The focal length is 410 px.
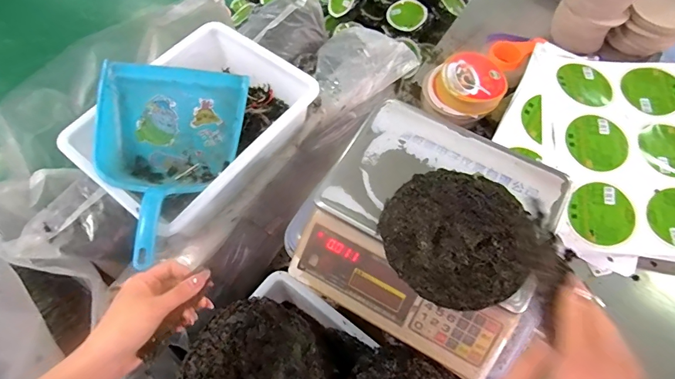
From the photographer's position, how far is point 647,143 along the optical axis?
0.896m

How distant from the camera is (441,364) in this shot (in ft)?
1.965

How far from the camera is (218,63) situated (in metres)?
0.776

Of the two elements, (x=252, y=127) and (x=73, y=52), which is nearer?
(x=252, y=127)

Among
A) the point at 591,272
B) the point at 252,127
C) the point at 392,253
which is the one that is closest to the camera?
the point at 392,253

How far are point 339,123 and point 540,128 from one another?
43.4 cm

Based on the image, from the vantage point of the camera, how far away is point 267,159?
2.416 feet

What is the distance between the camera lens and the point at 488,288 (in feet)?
1.722

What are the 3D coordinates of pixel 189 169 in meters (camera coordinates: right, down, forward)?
(-0.250, -0.034, 0.694)

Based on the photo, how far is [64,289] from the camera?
0.844 meters

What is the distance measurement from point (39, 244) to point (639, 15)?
53.00 inches

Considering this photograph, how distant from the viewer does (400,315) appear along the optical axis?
59.2 cm

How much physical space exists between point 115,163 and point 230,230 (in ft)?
0.704

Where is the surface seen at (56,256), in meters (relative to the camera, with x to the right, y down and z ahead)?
(-0.450, 0.107, 0.654)

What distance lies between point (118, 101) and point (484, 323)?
65.1 centimetres

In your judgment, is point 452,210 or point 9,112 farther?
point 9,112

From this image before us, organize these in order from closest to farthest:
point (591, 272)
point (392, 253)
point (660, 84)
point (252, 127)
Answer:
point (392, 253), point (252, 127), point (591, 272), point (660, 84)

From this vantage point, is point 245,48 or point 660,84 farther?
point 660,84

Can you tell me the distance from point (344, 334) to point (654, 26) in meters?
1.033

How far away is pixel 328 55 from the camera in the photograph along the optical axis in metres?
0.873

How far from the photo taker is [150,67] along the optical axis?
0.681 m

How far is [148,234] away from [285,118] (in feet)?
0.874

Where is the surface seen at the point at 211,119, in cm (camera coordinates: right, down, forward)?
(-21.6, -11.9, 70.0)
